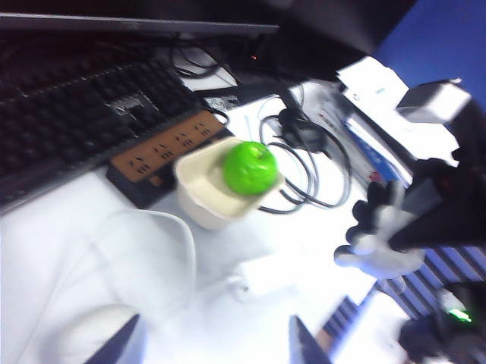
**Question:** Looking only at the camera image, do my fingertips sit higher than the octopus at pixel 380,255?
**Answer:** No.

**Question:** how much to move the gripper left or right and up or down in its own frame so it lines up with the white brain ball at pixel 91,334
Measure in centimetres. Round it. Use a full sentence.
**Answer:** In the gripper's own frame, pointing the fingers straight at the white brain ball at pixel 91,334 calls for a shift of 12 cm left and 17 cm down.

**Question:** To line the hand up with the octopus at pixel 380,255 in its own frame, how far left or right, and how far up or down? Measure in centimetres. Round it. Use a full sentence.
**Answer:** In the tool frame, pointing the fingers straight at the octopus at pixel 380,255 calls for a shift of 12 cm right and 11 cm down.

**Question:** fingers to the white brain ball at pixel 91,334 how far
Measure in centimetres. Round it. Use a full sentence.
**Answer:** Measured at the fingertips, my distance to the white brain ball at pixel 91,334 is 25 cm.

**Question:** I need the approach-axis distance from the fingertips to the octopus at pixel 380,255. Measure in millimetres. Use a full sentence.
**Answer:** Projected onto the approach axis, the distance from the fingertips to the octopus at pixel 380,255 comes to 158 mm.

